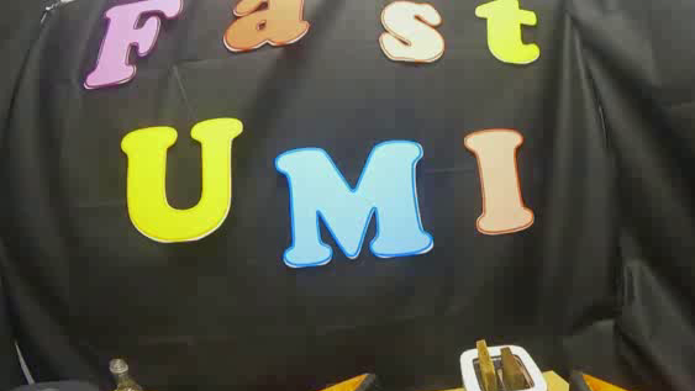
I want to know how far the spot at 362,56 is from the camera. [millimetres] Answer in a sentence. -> The spot at 362,56 has a depth from the camera of 1022 millimetres.
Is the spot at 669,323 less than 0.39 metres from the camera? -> No.
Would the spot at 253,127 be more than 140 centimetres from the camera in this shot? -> No.
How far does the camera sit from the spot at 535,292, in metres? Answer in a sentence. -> The camera is separated from the spot at 535,292 by 0.983 metres.
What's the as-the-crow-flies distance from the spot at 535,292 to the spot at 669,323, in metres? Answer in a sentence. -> From the spot at 535,292 to the spot at 669,323 it is 0.399 metres.
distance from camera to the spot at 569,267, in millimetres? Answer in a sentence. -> From the lens, the spot at 569,267 is about 975 millimetres away.
